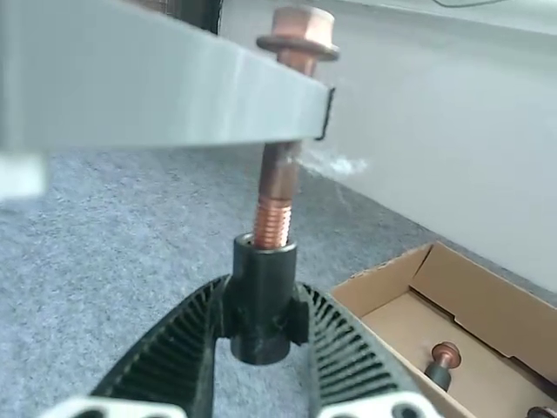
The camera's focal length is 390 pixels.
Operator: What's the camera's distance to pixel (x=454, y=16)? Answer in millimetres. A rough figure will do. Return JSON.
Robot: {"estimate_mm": 405}
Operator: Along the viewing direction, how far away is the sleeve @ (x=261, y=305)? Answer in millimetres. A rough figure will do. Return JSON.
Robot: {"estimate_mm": 106}
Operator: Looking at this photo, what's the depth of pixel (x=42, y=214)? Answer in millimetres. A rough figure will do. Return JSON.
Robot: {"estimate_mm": 388}
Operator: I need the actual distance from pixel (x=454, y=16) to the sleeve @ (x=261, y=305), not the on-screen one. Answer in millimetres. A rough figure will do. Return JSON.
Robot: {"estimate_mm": 414}
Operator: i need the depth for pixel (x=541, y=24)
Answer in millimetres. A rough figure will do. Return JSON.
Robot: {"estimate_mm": 358}
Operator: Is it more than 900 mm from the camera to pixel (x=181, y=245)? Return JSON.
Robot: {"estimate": false}
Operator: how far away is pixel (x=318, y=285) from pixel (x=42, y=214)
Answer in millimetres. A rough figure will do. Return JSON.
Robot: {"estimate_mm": 279}
